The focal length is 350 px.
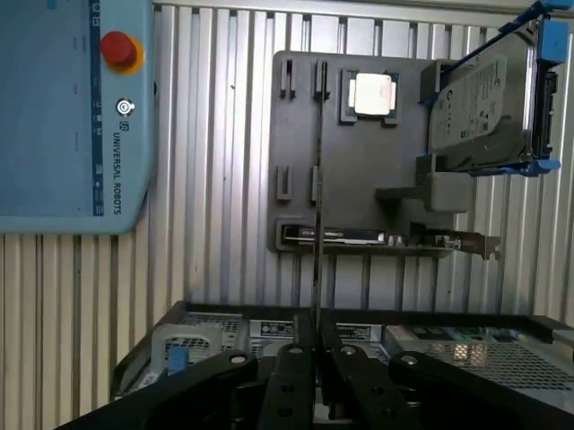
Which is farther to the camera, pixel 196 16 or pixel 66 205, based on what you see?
pixel 196 16

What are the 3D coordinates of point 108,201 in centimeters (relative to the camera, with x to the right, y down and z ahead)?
(-17.2, -1.8, 34.1)

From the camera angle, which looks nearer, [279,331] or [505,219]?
[279,331]

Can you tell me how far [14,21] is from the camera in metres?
0.333

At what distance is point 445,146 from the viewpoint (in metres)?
0.346

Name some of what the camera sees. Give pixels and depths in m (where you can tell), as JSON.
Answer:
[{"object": "processor chip", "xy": [371, 94], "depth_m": 0.366}, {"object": "teach pendant", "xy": [72, 117], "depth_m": 0.340}, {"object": "fixture tray", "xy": [295, 144], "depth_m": 0.379}, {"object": "metal bracket", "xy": [472, 242], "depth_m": 0.293}, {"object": "ram", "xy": [318, 178]}]

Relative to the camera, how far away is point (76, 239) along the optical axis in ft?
1.252

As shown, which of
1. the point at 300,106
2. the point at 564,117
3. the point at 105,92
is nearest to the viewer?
the point at 105,92

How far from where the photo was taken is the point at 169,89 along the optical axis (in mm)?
380

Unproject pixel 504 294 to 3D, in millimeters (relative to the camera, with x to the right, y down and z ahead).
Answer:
(255, 88, 409)

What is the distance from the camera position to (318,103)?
378 mm

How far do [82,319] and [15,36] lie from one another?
11.45 inches

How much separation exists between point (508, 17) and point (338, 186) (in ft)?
0.896

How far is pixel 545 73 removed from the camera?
238 millimetres

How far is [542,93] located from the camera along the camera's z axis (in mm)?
238

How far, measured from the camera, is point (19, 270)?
37.8cm

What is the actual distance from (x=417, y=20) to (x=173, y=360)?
0.414 meters

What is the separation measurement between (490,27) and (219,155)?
0.336 metres
